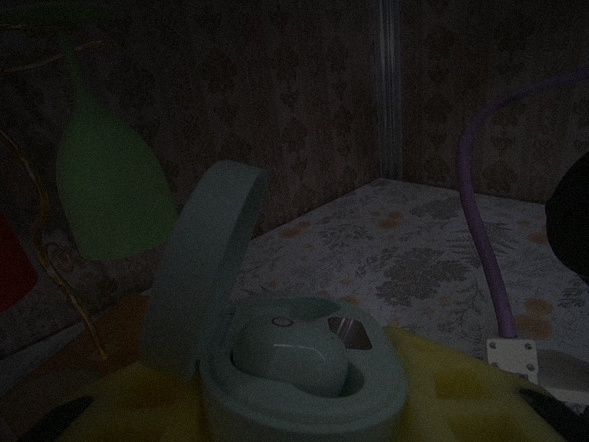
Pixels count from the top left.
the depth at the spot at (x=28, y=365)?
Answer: roughly 16.9 in
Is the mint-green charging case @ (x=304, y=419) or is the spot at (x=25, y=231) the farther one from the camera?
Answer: the spot at (x=25, y=231)
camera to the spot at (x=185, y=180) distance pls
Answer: roughly 22.9 in
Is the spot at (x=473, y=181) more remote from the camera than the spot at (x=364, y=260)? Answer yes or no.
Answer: yes
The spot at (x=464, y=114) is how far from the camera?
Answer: roughly 29.5 in
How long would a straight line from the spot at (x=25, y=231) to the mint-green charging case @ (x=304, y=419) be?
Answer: roughly 20.8 in
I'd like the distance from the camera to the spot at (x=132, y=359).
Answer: roughly 15.5 in
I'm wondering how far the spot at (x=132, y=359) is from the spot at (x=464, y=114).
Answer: roughly 29.2 in
